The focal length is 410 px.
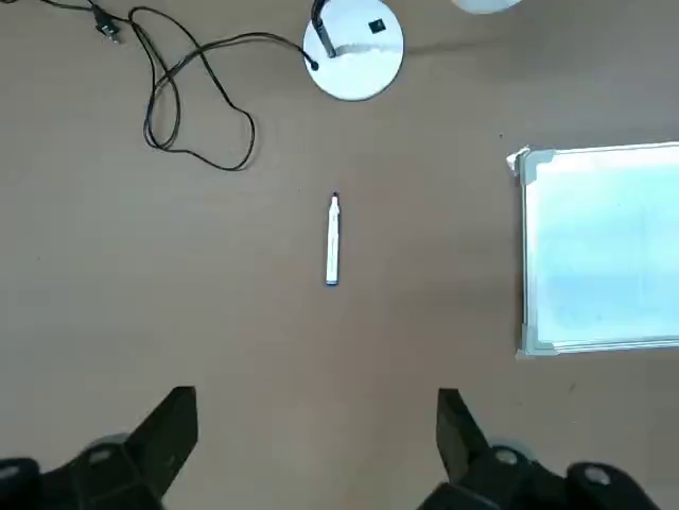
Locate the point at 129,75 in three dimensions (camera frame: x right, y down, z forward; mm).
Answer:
(-308, -270, 596)

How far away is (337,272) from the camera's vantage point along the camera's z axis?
615mm

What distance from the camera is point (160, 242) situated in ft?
2.04

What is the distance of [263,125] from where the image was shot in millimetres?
596

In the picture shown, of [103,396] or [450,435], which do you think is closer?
[450,435]

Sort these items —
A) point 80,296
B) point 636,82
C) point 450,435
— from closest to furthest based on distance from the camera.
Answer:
point 450,435, point 636,82, point 80,296

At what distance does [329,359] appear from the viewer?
631 mm

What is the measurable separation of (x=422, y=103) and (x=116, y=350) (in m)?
0.60

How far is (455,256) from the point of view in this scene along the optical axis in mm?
606

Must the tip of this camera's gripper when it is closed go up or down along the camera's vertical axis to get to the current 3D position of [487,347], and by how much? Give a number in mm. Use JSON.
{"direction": "down", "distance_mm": 81}

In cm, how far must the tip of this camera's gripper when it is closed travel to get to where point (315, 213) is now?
46.8

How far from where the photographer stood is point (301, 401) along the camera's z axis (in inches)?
25.22

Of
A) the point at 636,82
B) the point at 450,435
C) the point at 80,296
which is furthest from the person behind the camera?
the point at 80,296

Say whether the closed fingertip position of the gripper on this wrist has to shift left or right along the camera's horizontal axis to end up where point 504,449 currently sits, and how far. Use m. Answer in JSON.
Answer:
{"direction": "right", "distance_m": 0.047}

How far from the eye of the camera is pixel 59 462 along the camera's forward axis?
2.197 ft

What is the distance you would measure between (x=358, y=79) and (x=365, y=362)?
414 millimetres

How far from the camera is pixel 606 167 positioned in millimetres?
574

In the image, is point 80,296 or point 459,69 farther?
point 80,296

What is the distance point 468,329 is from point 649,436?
12.88 inches

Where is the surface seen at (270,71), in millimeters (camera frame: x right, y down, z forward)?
(-102, -271, 587)

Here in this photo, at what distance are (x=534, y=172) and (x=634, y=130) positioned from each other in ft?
0.51

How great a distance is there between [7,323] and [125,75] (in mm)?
429

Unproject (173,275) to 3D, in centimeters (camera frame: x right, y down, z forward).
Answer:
(-25.6, 2.3, 62.7)

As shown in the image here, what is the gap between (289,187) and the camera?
1.983 ft

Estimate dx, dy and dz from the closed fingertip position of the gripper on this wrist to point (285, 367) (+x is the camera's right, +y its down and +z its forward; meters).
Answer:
(-0.077, 0.113, 0.479)

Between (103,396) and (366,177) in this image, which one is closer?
(366,177)

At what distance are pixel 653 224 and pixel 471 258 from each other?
258 millimetres
